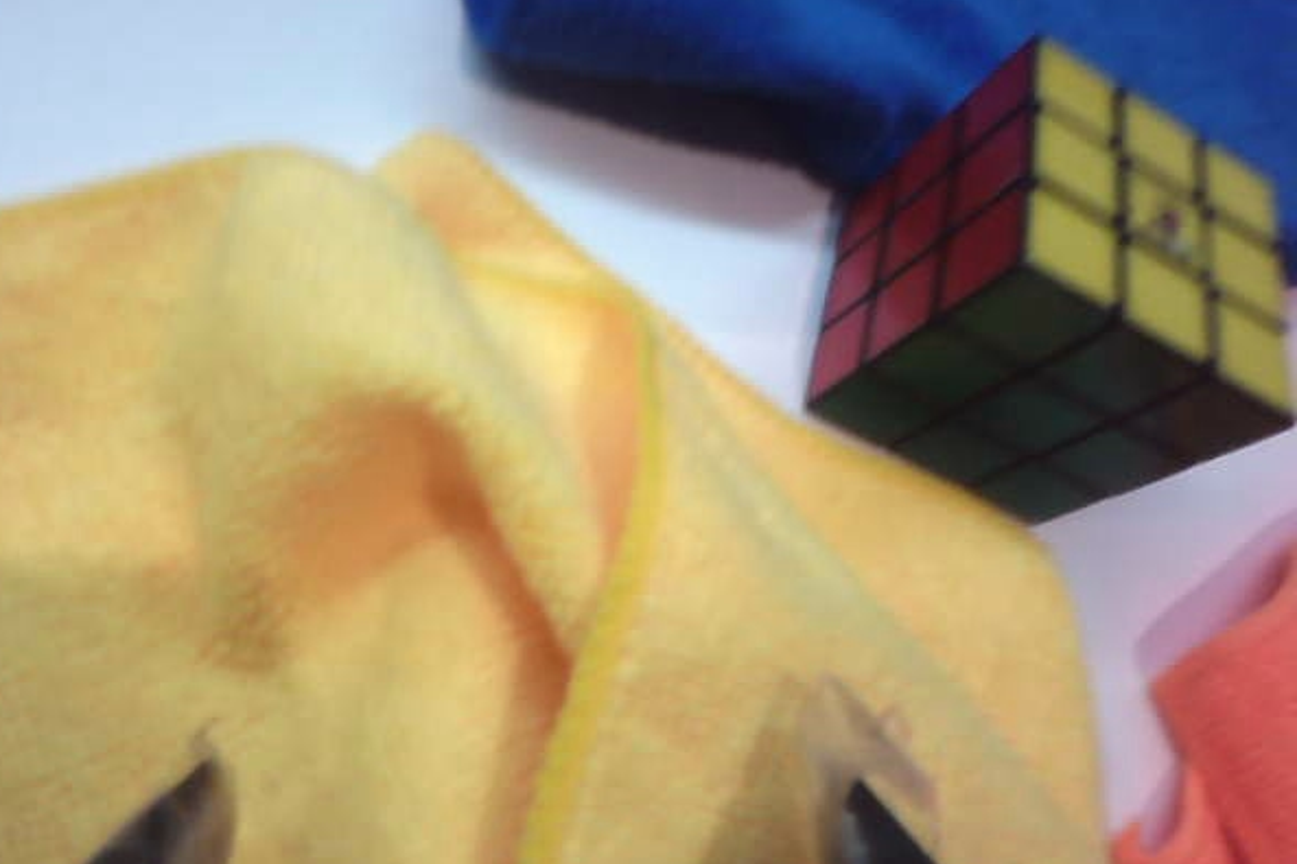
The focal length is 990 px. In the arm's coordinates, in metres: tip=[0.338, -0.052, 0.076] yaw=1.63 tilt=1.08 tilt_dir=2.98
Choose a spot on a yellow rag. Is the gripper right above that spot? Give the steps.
Yellow rag: at (302, 462)
Spot straight below the gripper: (518, 802)
Offset right in the picture ~ -0.024 m
Offset up in the picture ~ 0.036 m
Picture right, in the arm's axes = (cos(yaw), sin(yaw)) = (cos(1.63), sin(1.63)) = (-0.059, 0.998)
Picture up, in the arm's axes = (-sin(yaw), cos(yaw)) = (-0.998, -0.059)
Move = offset right * picture right + offset up * picture up = -0.024 * (-0.059, 0.998) + 0.036 * (-0.998, -0.059) = (-0.035, -0.026) m
New position = tip + move = (0.338, -0.052) + (-0.035, -0.026) = (0.303, -0.078) m
Length of the move = sqrt((-0.035)**2 + (-0.026)**2) = 0.044 m
Lined up (within 0.02 m)? 0.044 >= 0.02, so no
